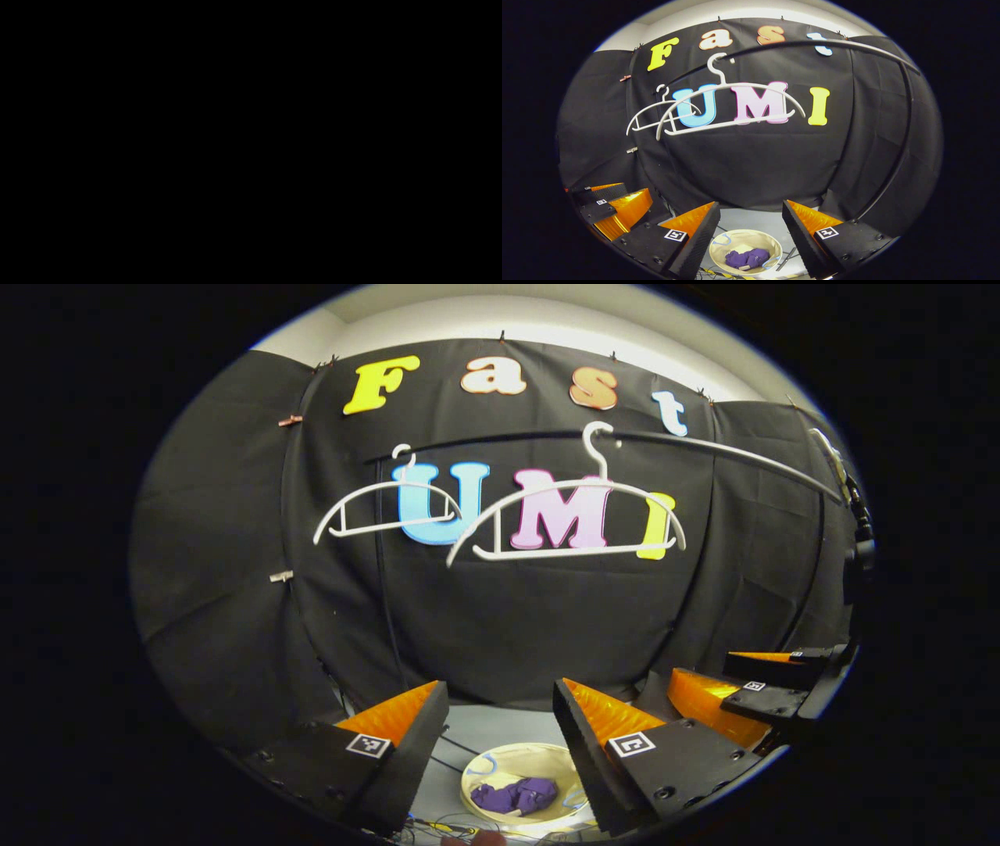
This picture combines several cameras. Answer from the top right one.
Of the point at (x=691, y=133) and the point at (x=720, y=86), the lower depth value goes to the point at (x=720, y=86).
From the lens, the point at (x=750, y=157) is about 92.8 centimetres away.
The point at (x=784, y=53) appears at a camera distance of 69.0 centimetres.
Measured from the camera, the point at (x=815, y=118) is 83.5 centimetres away.
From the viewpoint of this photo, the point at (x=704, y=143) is 86.8 centimetres away.
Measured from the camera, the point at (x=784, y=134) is 87.5 centimetres away.
